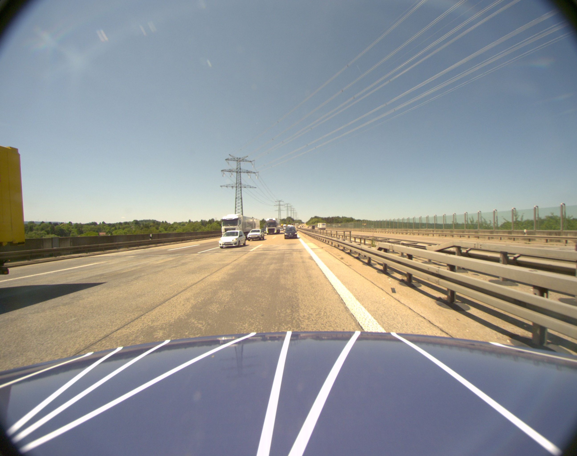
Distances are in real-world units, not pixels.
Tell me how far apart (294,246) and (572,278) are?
1371 cm

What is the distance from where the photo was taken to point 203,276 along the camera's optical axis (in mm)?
7227

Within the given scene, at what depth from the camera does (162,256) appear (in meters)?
14.0

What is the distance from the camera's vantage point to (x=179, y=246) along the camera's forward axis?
22.4 meters

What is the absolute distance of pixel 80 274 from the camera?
28.5ft

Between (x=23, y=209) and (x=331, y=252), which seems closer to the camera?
(x=23, y=209)

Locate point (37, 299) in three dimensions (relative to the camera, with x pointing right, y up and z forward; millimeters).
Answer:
(-6697, -1845, 5390)

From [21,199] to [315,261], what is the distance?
32.4 ft

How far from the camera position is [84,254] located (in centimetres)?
1532

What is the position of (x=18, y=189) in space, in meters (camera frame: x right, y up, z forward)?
(-7.65, 1.14, 5.72)

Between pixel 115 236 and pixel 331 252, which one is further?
pixel 115 236

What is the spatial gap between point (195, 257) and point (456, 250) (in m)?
12.8

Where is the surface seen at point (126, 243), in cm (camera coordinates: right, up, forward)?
(-1475, -119, 1826)

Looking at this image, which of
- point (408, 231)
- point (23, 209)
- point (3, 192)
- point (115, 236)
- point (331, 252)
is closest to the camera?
point (3, 192)

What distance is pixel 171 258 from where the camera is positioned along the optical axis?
12436 millimetres

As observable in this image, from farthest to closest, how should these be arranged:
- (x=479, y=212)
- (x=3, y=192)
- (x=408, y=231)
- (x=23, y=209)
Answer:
1. (x=408, y=231)
2. (x=479, y=212)
3. (x=23, y=209)
4. (x=3, y=192)

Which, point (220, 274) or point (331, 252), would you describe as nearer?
point (220, 274)

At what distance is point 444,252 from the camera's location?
673 centimetres

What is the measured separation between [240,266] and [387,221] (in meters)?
51.6

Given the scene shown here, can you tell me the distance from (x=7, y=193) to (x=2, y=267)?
2017mm

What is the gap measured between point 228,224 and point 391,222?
39.7m

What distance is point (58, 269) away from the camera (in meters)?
10.2

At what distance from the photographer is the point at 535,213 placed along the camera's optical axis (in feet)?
66.8
